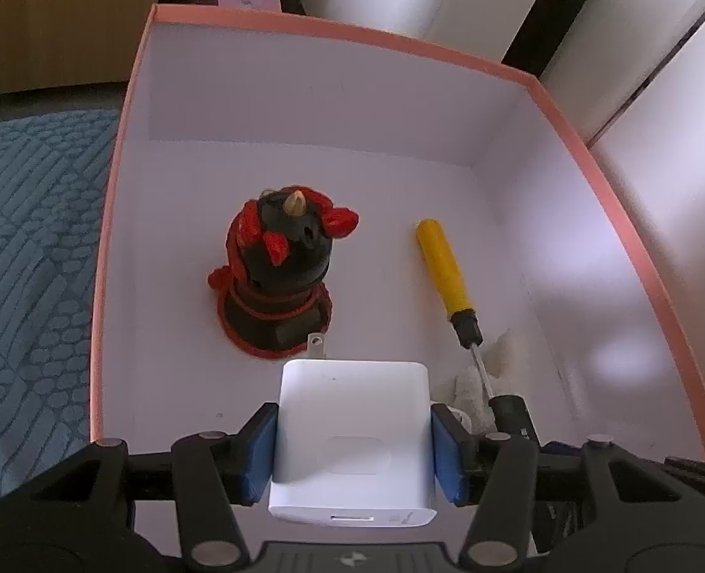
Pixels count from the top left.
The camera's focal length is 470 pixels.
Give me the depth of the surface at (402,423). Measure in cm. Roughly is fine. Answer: 13 cm
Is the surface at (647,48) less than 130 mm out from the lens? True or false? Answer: False
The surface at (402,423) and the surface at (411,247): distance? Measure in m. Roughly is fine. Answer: 0.23 m
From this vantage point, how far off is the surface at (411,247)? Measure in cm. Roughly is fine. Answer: 35 cm
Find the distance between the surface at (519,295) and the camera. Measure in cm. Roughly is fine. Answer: 36 cm
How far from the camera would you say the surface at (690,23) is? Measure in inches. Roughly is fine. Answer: 10 in
